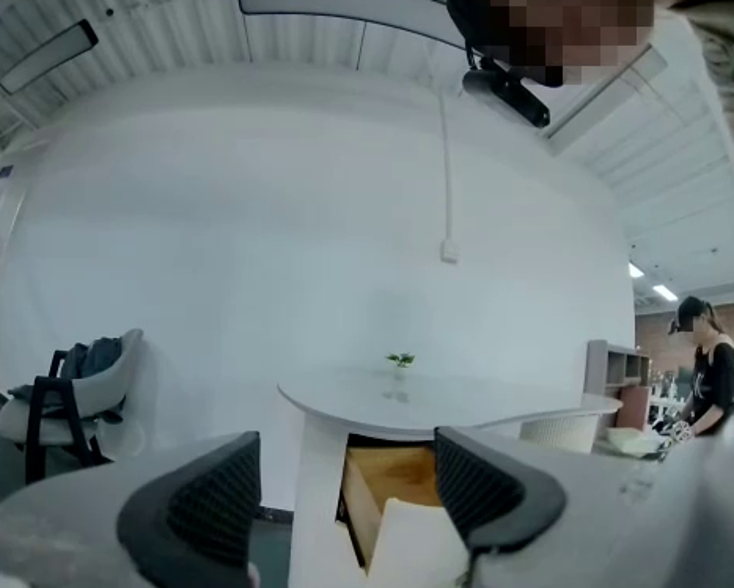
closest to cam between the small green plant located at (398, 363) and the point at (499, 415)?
point at (499, 415)
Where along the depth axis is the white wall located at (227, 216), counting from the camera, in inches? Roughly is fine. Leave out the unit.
36
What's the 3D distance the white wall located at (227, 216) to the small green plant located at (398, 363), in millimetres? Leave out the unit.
957
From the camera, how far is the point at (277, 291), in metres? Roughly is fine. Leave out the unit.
0.90
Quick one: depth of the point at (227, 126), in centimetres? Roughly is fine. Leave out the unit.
100
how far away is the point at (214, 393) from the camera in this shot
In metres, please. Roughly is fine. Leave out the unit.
0.78
